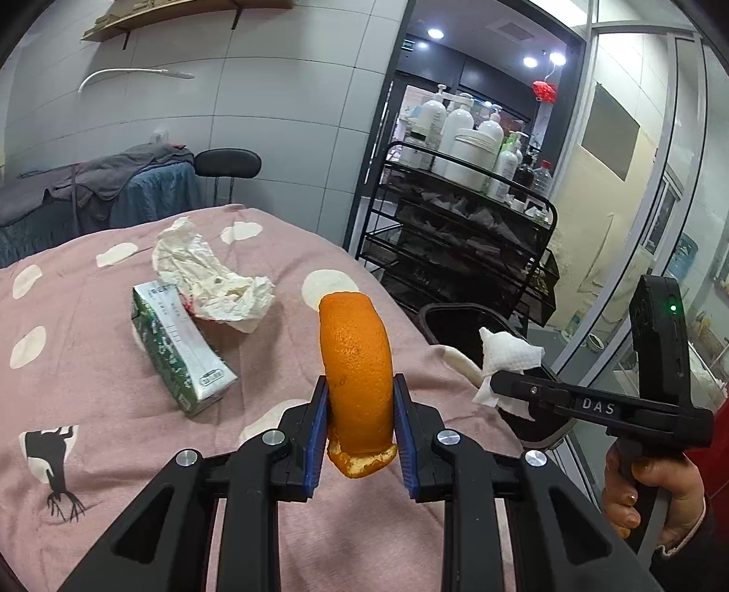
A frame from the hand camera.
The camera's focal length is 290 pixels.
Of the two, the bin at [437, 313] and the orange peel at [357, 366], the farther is the bin.
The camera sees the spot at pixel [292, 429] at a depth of 82 millimeters.
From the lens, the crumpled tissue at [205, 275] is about 269 millimeters away.
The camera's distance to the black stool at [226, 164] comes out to 1049 millimeters.
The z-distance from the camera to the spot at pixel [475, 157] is 631 millimeters.
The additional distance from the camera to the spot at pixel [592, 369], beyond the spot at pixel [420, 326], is 475 millimeters.
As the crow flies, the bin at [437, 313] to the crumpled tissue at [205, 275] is 367 millimeters.
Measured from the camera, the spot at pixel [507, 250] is 655 millimeters away.
